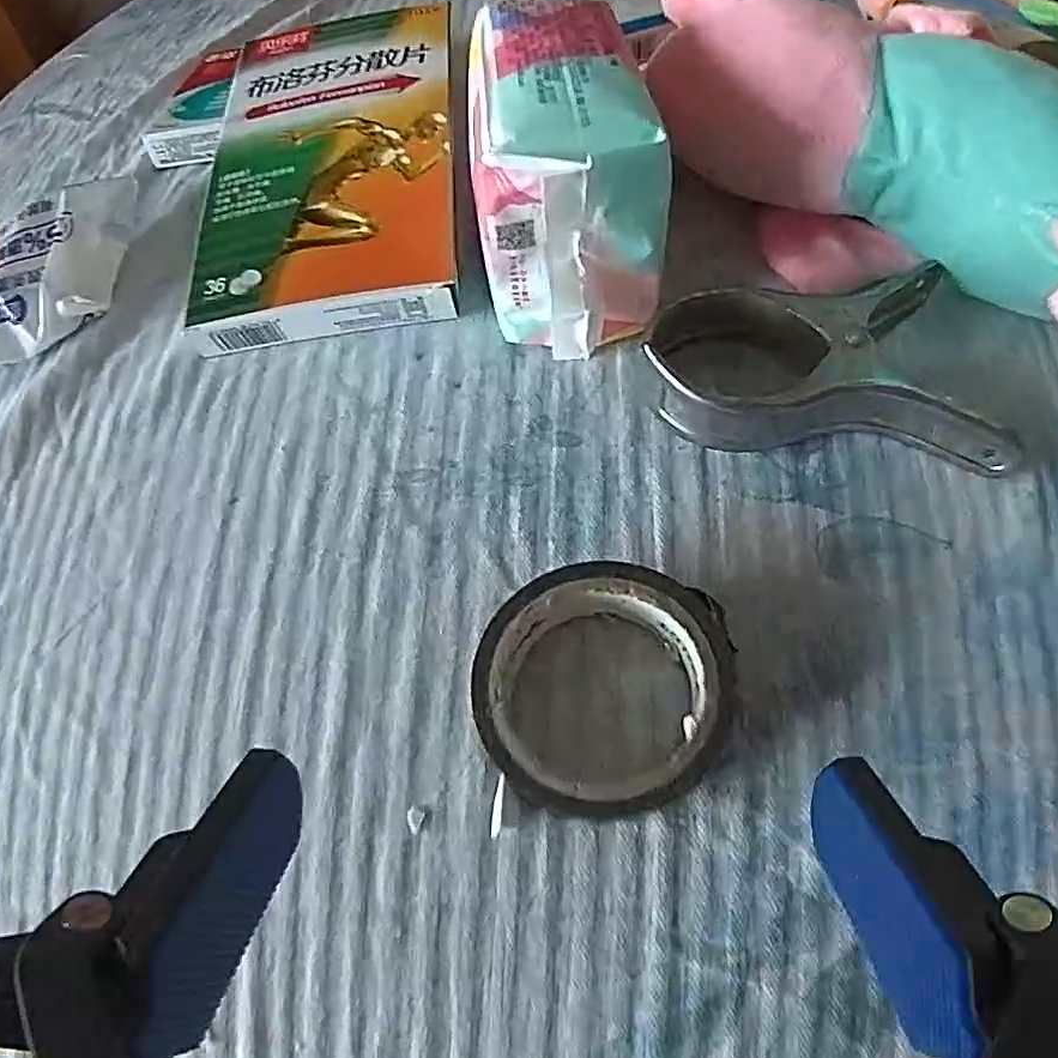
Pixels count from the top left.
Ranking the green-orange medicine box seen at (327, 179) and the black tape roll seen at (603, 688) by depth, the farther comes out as the green-orange medicine box.
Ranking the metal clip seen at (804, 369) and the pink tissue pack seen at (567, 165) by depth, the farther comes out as the metal clip.
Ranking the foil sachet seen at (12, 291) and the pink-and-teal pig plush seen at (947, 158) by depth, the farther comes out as the foil sachet.
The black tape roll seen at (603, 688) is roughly 55 mm across.
